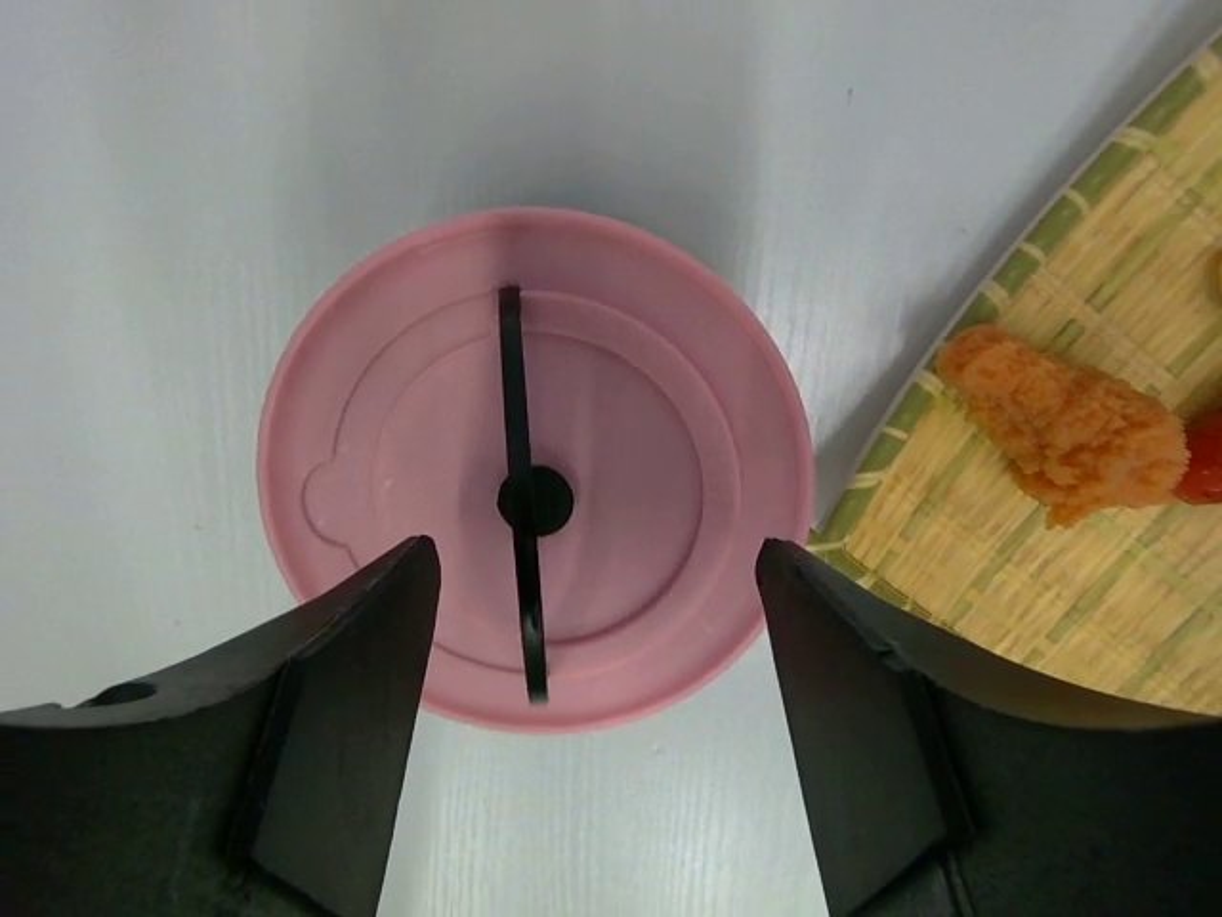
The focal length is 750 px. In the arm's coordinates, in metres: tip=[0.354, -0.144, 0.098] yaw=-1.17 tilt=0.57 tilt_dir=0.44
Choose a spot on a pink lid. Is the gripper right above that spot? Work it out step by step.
Pink lid: at (669, 415)
Where the gripper would land: (607, 522)
Offset right in the picture ≈ 0.014 m
Offset up in the picture ≈ 0.025 m
Picture right, in the arm's axes = (cos(yaw), sin(yaw)) = (cos(-1.17), sin(-1.17)) = (0.390, -0.921)
Picture up, in the arm's axes = (-sin(yaw), cos(yaw)) = (0.921, 0.390)
Move = offset right × picture right + offset up × picture up = 0.014 × (0.390, -0.921) + 0.025 × (0.921, 0.390) = (0.028, -0.003) m
New position = tip + move = (0.354, -0.144) + (0.028, -0.003) = (0.382, -0.147) m
Distance to move = √(0.028² + (-0.003)²) = 0.028 m
Lined up (within 0.02 m)? 0.028 ≥ 0.02, so no
